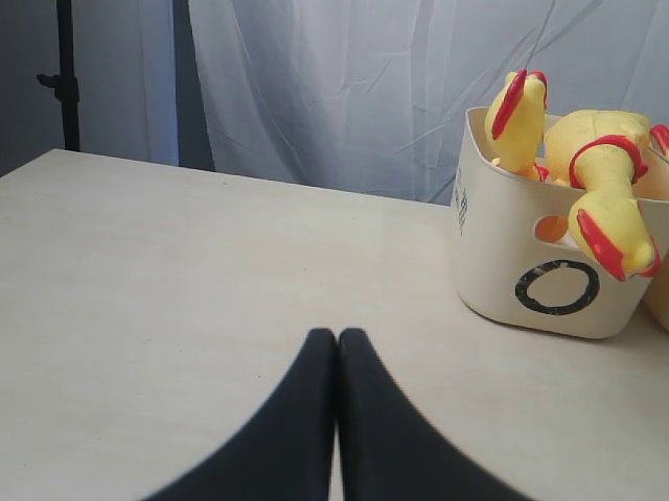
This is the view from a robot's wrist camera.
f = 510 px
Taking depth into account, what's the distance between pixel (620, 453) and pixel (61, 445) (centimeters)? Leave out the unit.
36.4
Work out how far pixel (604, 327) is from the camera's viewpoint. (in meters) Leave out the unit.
0.453
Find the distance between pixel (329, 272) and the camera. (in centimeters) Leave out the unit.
51.5
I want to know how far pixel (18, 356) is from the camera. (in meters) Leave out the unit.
0.373
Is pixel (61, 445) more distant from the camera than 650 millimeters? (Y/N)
N
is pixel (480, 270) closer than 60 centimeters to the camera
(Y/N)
Y
